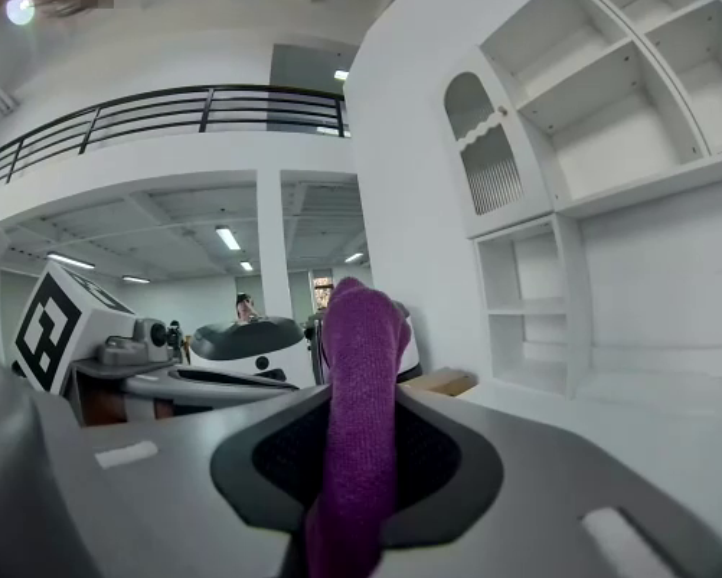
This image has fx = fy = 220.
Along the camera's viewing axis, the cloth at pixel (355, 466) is 7 cm out.
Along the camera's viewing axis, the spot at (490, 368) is 67 cm out.
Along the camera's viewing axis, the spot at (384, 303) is 10 cm out.
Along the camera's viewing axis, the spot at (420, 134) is 113 cm out.
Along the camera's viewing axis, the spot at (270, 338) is 86 cm out.
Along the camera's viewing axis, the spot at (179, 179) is 152 cm out.
